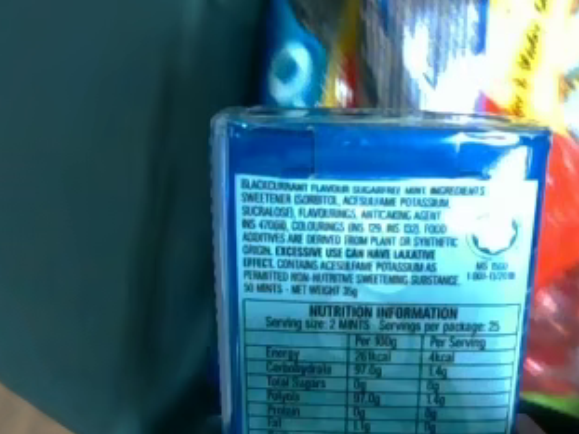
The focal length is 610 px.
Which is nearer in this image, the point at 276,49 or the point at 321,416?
the point at 321,416

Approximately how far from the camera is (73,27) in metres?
0.160

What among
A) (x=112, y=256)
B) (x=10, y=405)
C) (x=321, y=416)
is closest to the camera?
(x=321, y=416)

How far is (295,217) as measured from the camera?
0.067 metres

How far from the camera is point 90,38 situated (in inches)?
6.17

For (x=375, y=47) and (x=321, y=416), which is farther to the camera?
(x=375, y=47)

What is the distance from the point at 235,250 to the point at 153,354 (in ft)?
0.350

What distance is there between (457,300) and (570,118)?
0.364 feet

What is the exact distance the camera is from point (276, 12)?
0.176 m

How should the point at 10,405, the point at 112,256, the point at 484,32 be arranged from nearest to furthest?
the point at 484,32 → the point at 112,256 → the point at 10,405

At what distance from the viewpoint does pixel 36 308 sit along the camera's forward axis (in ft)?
0.562

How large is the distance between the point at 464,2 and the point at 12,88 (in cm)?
12.2

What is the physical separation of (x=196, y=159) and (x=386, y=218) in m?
0.104

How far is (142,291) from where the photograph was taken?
16.3 centimetres

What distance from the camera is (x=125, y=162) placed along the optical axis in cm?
15.5

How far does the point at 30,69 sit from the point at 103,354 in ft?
0.255

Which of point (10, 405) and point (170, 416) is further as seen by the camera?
point (10, 405)

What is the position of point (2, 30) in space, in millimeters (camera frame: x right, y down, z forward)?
(-78, -51, 177)

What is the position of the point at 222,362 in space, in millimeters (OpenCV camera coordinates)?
(-8, 18, 75)

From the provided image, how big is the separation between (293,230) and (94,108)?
0.105 m

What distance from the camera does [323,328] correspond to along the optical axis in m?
0.070

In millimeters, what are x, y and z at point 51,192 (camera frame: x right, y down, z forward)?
(-62, -6, 166)

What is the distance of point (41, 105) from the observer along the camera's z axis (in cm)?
16.8
